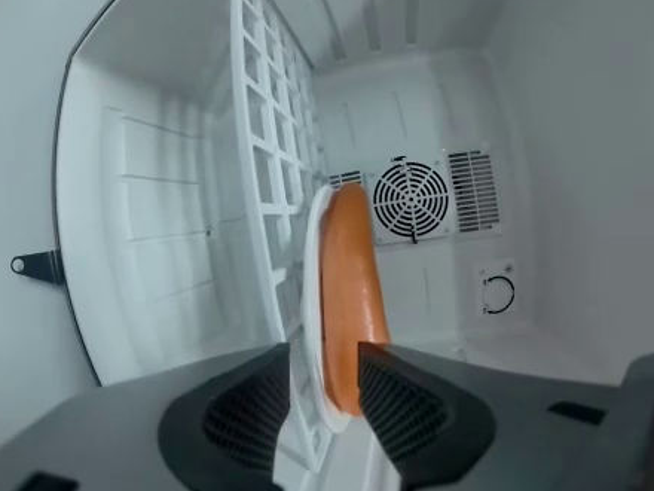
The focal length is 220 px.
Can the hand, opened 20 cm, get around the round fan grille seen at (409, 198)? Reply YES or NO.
YES.

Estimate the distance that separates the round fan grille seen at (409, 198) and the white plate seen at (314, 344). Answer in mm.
Around 181 mm.

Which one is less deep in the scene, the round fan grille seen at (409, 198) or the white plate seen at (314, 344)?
The white plate.

